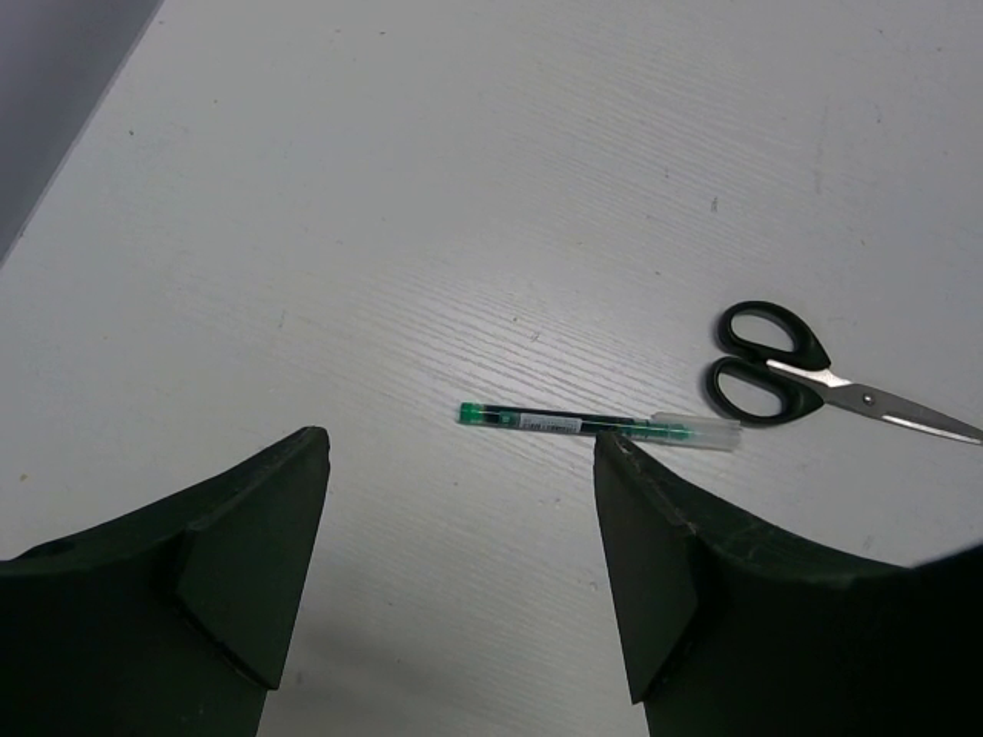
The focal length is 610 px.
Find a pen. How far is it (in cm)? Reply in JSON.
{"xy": [711, 433], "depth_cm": 30.1}
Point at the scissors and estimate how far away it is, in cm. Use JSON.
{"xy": [796, 375], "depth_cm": 31.0}
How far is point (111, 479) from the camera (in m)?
0.280
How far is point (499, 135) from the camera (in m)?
0.327
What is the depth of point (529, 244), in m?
0.316
